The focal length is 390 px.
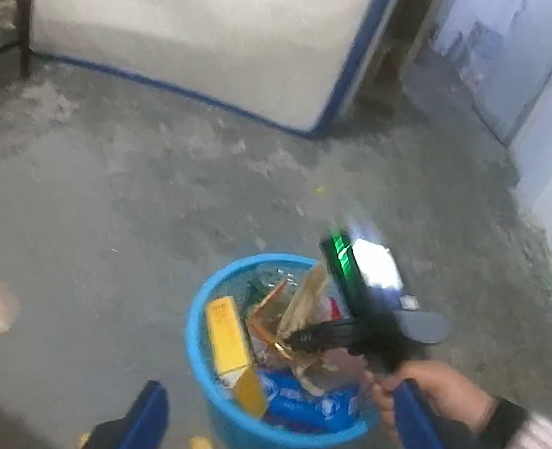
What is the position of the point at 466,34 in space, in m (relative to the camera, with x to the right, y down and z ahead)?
(1.899, -2.046, 3.257)

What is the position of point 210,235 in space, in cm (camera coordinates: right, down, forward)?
(-13.9, 2.1, 80.5)

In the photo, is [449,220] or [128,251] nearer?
[128,251]

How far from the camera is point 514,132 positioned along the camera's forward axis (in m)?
1.981

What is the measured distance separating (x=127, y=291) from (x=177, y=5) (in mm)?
976

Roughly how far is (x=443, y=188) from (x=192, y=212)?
3.005ft

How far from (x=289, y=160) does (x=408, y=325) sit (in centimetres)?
87.9

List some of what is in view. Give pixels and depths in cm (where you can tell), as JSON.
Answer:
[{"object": "blue mesh basket", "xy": [213, 402]}, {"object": "yellow box", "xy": [227, 341], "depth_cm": 36.9}, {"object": "bare grey concrete floor", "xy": [132, 216], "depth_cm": 78.8}]

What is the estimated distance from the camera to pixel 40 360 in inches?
19.47

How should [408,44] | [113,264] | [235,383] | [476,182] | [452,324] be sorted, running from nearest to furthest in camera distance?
[235,383]
[113,264]
[452,324]
[476,182]
[408,44]

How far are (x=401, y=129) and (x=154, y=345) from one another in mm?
1432

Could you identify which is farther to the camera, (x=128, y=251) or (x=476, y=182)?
(x=476, y=182)

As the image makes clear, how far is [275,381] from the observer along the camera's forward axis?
0.369 metres

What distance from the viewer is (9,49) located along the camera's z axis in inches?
52.47

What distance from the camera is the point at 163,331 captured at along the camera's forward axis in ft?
1.974

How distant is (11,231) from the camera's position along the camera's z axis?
2.181 ft

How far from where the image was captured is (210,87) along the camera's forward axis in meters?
1.239

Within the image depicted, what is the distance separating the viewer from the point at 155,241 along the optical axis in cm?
74.9
